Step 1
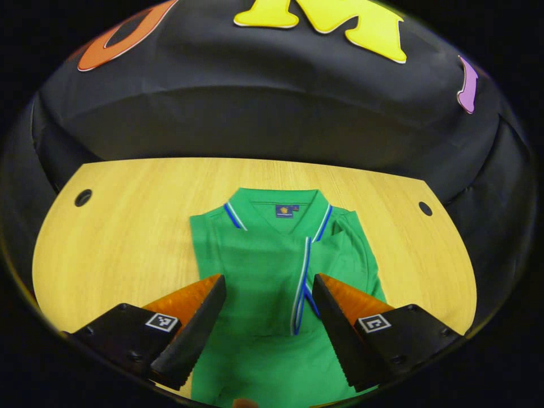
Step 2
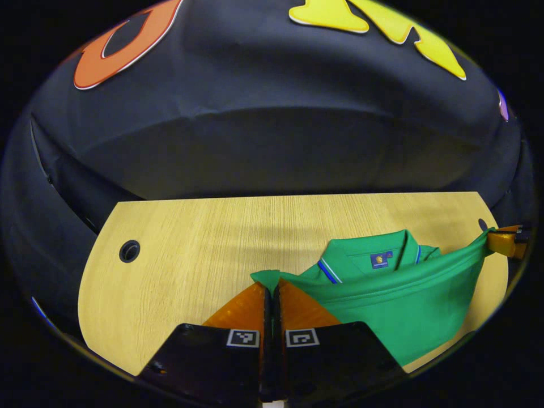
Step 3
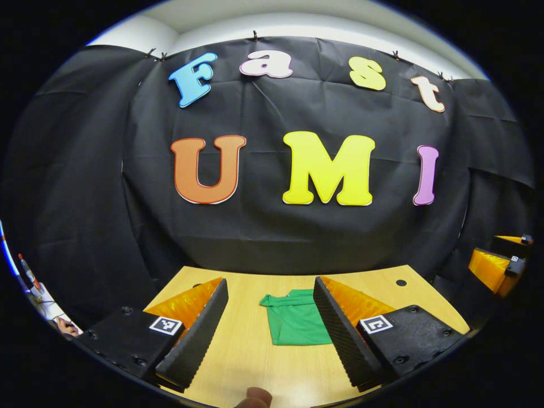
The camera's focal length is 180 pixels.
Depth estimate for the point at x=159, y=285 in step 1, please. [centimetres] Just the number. 18
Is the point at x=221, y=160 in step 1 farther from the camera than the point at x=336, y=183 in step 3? no
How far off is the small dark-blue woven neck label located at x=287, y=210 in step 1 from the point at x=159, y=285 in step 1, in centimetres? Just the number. 23
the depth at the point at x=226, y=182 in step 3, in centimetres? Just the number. 61
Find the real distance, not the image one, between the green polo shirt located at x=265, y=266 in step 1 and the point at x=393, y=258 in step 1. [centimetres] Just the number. 22
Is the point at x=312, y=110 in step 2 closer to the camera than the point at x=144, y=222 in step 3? yes
